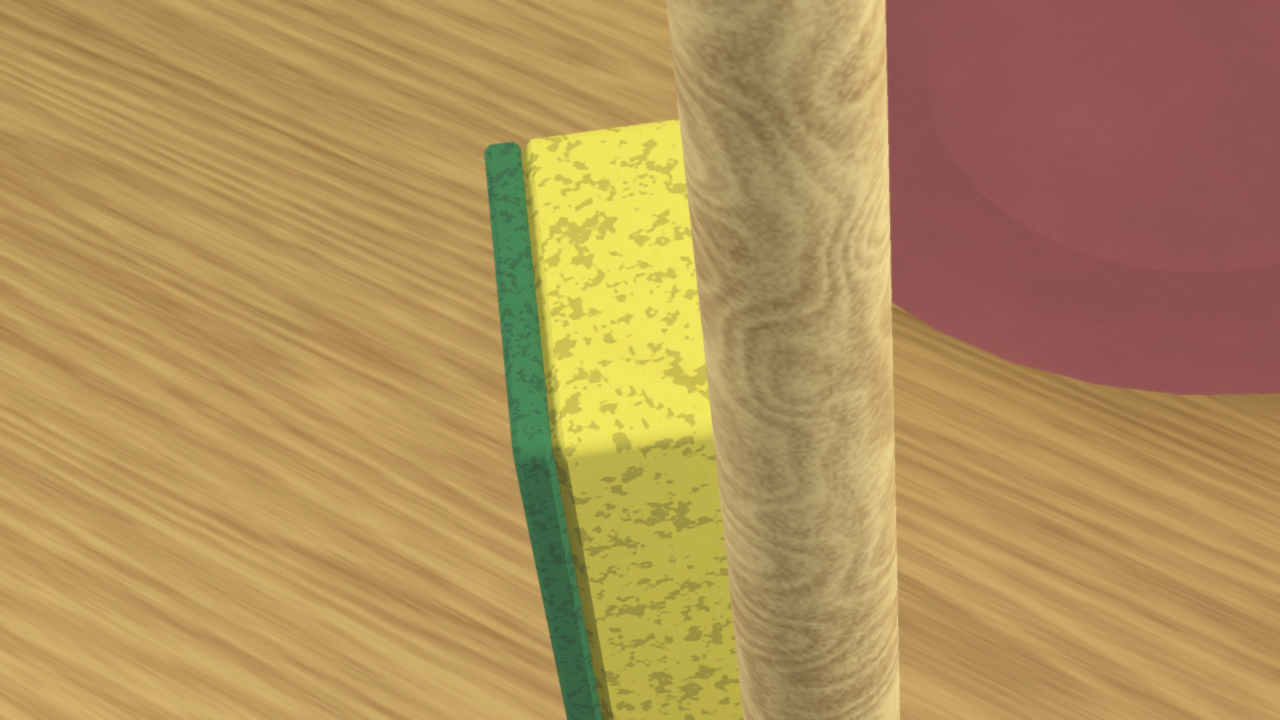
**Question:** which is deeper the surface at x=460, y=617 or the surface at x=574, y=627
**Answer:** the surface at x=460, y=617

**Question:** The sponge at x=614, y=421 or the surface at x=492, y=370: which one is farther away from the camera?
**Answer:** the surface at x=492, y=370

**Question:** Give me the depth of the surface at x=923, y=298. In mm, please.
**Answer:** 711 mm

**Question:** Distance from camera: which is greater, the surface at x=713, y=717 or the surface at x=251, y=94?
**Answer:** the surface at x=251, y=94

